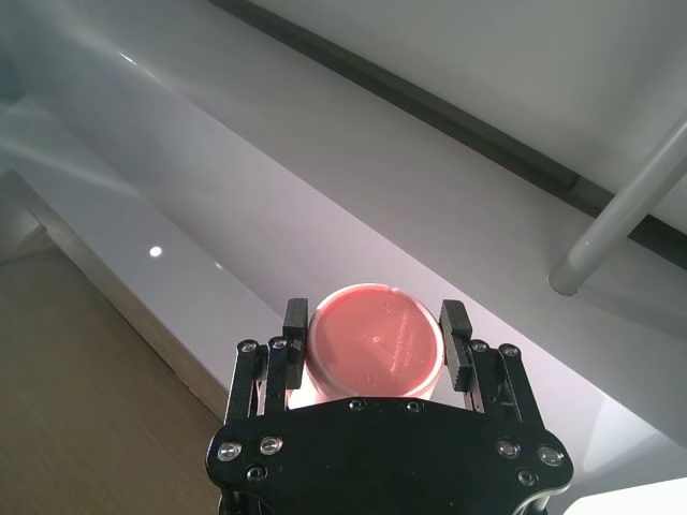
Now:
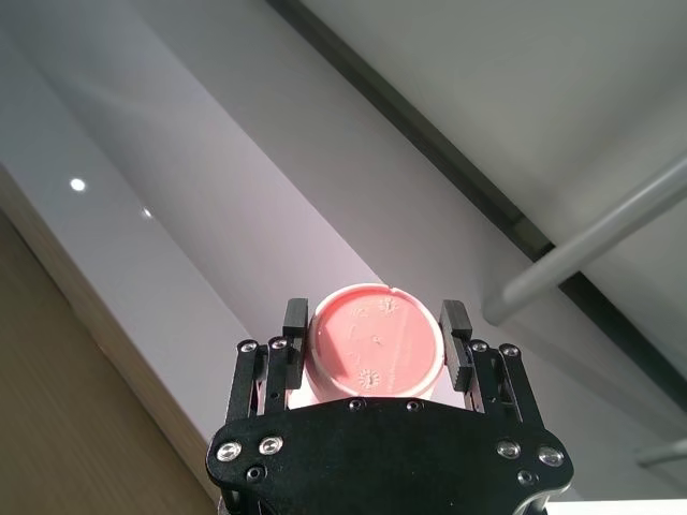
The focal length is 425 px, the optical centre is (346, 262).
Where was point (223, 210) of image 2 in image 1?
[274, 239]
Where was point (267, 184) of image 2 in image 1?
[306, 203]
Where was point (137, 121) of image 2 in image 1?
[185, 177]
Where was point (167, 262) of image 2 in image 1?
[237, 300]
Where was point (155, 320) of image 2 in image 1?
[234, 356]
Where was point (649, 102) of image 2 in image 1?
out of view
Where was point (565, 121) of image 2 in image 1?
[596, 64]
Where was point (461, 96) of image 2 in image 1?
[479, 70]
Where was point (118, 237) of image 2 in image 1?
[190, 286]
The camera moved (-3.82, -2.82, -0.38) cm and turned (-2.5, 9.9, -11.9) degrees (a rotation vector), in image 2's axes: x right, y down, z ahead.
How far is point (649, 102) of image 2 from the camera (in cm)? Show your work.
Match in image 1: out of view, so can't triangulate
Depth ~ 66.1 cm
